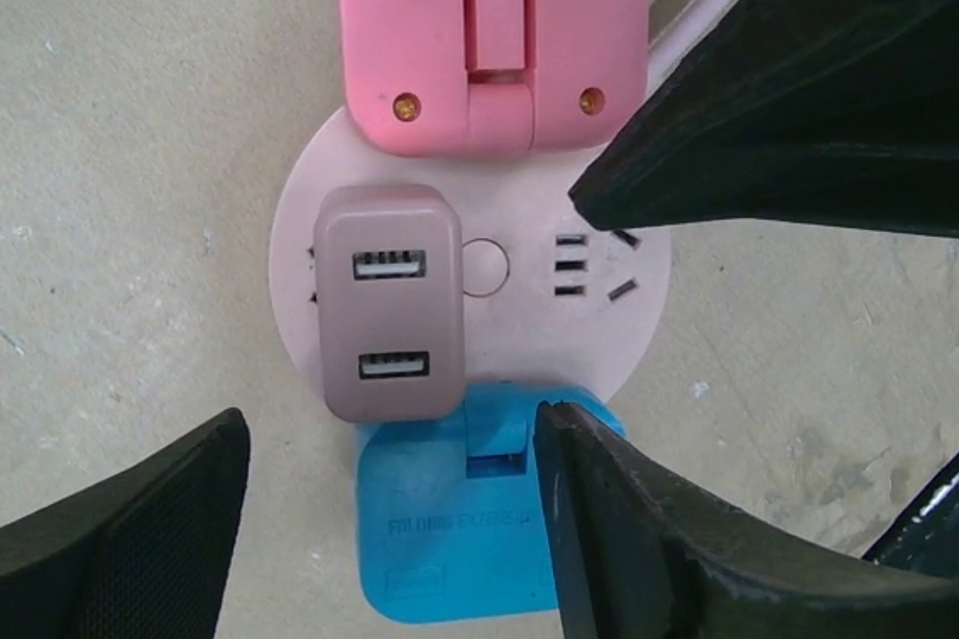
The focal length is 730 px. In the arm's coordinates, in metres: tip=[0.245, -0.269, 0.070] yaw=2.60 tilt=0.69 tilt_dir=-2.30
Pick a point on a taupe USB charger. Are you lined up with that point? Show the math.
Taupe USB charger: pixel (389, 303)
Going straight down, the gripper lands at: (380, 348)
Gap right in the picture ≈ -0.004 m
Gap up in the picture ≈ 0.027 m
Picture right, in the arm's axes = (cos(yaw), sin(yaw)) = (cos(2.60), sin(2.60)) = (-0.857, 0.516)
Picture up, in the arm's axes = (-sin(yaw), cos(yaw)) = (-0.516, -0.857)
Move = gap right × picture right + gap up × picture up = -0.004 × (-0.857, 0.516) + 0.027 × (-0.516, -0.857) = (-0.011, -0.025) m
New position = tip + move = (0.245, -0.269) + (-0.011, -0.025) = (0.234, -0.294) m
Distance to move = √((-0.011)² + (-0.025)²) = 0.027 m
Lined up (within 0.02 m)? 0.027 ≥ 0.02, so no
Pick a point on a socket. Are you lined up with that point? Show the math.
Socket: pixel (508, 262)
Going straight down, the gripper lands at: (380, 348)
Gap right in the picture ≈ 0.029 m
Gap up in the picture ≈ 0.028 m
Picture right, in the arm's axes = (cos(yaw), sin(yaw)) = (cos(2.60), sin(2.60)) = (-0.857, 0.516)
Picture up, in the arm's axes = (-sin(yaw), cos(yaw)) = (-0.516, -0.857)
Move = gap right × picture right + gap up × picture up = 0.029 × (-0.857, 0.516) + 0.028 × (-0.516, -0.857) = (-0.039, -0.009) m
New position = tip + move = (0.245, -0.269) + (-0.039, -0.009) = (0.206, -0.278) m
Distance to move = √((-0.039)² + (-0.009)²) = 0.040 m
Lined up (within 0.02 m)? 0.040 ≥ 0.02, so no
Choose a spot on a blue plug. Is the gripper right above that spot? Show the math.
Blue plug: pixel (460, 533)
Going straight down, the gripper lands at: (380, 348)
Gap right in the picture ≈ 0.016 m
Gap up in the picture ≈ -0.034 m
Picture right, in the arm's axes = (cos(yaw), sin(yaw)) = (cos(2.60), sin(2.60)) = (-0.857, 0.516)
Picture up, in the arm's axes = (-sin(yaw), cos(yaw)) = (-0.516, -0.857)
Move = gap right × picture right + gap up × picture up = 0.016 × (-0.857, 0.516) + (-0.034) × (-0.516, -0.857) = (0.004, 0.037) m
New position = tip + move = (0.245, -0.269) + (0.004, 0.037) = (0.249, -0.232) m
Distance to move = √(0.004² + 0.037²) = 0.037 m
Lined up (within 0.02 m)? 0.037 ≥ 0.02, so no
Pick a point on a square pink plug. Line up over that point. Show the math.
Square pink plug: pixel (493, 19)
Going straight down, the gripper lands at: (380, 348)
Gap right in the picture ≈ 0.018 m
Gap up in the picture ≈ 0.080 m
Picture right, in the arm's axes = (cos(yaw), sin(yaw)) = (cos(2.60), sin(2.60)) = (-0.857, 0.516)
Picture up, in the arm's axes = (-sin(yaw), cos(yaw)) = (-0.516, -0.857)
Move = gap right × picture right + gap up × picture up = 0.018 × (-0.857, 0.516) + 0.080 × (-0.516, -0.857) = (-0.057, -0.059) m
New position = tip + move = (0.245, -0.269) + (-0.057, -0.059) = (0.188, -0.328) m
Distance to move = √((-0.057)² + (-0.059)²) = 0.082 m
Lined up before moving (within 0.02 m)? 0.082 ≥ 0.02, so no
